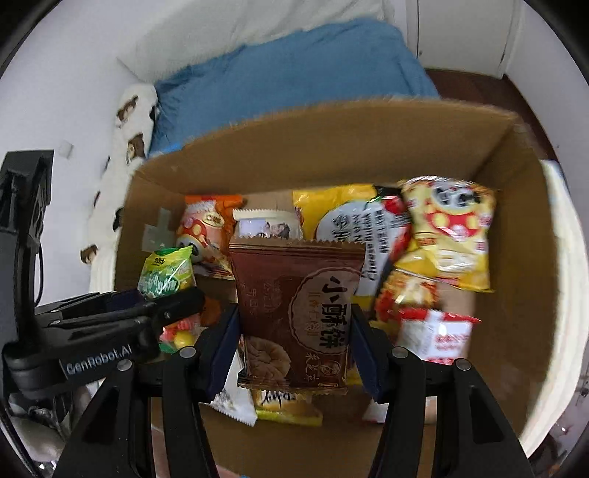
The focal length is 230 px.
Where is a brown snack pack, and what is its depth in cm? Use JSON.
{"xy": [295, 288], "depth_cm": 9.9}
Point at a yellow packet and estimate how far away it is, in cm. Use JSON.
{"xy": [283, 407], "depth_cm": 16.2}
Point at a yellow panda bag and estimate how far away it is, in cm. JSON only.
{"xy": [451, 211], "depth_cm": 12.4}
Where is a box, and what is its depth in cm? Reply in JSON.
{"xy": [383, 141], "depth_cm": 12.9}
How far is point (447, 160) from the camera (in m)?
0.13
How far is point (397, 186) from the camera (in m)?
0.17
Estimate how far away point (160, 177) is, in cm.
19.6
